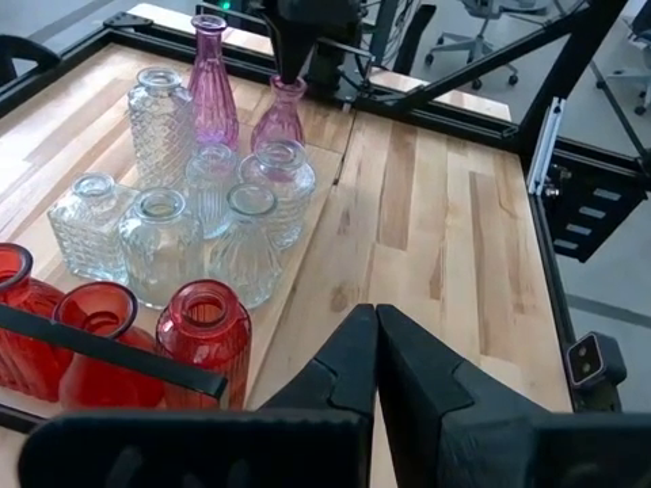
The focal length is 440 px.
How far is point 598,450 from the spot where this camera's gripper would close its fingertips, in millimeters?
75

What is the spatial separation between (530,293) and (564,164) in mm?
337

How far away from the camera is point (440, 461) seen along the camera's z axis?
0.060 meters

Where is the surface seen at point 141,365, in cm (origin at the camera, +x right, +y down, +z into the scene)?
(-8.3, 5.5, 20.0)

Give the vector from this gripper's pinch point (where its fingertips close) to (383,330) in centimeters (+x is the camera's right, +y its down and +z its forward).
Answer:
(-0.2, -0.3, -2.1)

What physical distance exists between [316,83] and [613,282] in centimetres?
176.9

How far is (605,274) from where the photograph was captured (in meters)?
1.899

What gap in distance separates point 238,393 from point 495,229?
1.476 ft

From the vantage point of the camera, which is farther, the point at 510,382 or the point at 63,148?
the point at 63,148

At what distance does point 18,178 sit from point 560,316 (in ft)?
2.126

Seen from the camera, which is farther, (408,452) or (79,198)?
(79,198)

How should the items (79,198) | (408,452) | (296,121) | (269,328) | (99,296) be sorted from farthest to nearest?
(296,121) → (269,328) → (79,198) → (99,296) → (408,452)

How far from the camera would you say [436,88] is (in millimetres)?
705

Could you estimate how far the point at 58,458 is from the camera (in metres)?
0.035

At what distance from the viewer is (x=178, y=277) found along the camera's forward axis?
331 millimetres

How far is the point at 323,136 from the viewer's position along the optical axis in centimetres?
67.8

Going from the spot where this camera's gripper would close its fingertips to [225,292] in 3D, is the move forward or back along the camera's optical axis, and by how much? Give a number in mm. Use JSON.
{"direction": "forward", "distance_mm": 130}

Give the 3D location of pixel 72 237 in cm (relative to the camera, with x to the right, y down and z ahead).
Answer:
(-19.2, -0.5, 33.7)

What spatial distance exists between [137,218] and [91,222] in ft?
0.106

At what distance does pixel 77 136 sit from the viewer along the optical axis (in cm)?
57.6

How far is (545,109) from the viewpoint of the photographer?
680 mm

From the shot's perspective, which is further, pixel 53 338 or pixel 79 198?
pixel 79 198

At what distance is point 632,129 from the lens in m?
2.991

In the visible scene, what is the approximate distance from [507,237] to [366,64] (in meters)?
0.391

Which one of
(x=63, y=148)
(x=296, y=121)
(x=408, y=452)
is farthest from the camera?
(x=63, y=148)

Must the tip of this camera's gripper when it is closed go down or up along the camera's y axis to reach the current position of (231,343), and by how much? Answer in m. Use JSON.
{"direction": "down", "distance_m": 0.032}

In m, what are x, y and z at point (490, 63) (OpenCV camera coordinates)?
(0.249, -0.274, 0.655)
